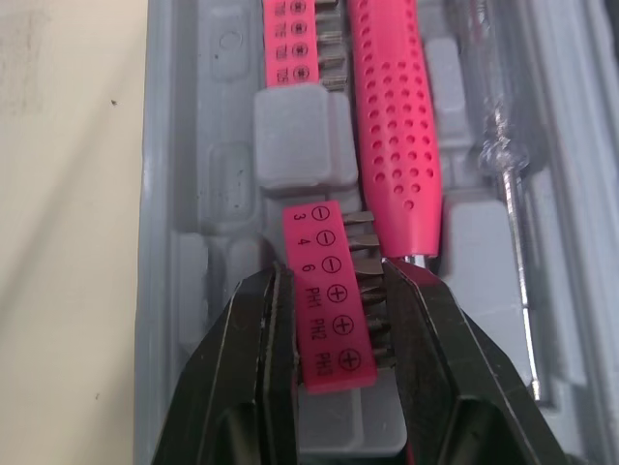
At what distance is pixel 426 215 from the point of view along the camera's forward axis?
0.330 ft

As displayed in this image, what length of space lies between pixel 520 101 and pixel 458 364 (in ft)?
0.267

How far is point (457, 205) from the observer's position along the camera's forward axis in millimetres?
100

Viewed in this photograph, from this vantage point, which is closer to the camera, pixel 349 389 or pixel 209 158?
pixel 349 389

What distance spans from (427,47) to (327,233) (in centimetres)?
6.6

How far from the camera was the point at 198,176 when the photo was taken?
0.114m

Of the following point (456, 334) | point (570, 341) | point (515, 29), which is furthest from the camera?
point (515, 29)

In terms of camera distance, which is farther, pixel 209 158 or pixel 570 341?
pixel 209 158

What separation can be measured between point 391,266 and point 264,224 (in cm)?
3.9

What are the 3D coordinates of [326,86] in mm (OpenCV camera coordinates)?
(5, -44, 115)

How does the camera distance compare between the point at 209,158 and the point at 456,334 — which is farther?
the point at 209,158

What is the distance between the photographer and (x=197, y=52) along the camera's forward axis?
0.126 metres

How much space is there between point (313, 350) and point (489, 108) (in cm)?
8.2

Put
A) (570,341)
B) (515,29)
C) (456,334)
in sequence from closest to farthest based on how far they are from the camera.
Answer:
(456,334), (570,341), (515,29)

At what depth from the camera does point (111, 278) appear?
113 millimetres

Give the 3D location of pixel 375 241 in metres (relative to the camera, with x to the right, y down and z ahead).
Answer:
(0.017, 0.002, 0.101)

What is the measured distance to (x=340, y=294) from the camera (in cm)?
9.2

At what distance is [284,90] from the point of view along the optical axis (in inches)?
4.43

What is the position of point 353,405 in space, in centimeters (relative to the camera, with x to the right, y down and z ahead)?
(1.0, 4.2, 9.4)

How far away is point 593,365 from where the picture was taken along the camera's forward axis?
0.282 ft

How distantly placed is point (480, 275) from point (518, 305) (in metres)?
0.011

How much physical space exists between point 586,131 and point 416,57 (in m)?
0.049

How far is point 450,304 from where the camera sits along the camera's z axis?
7.3 centimetres
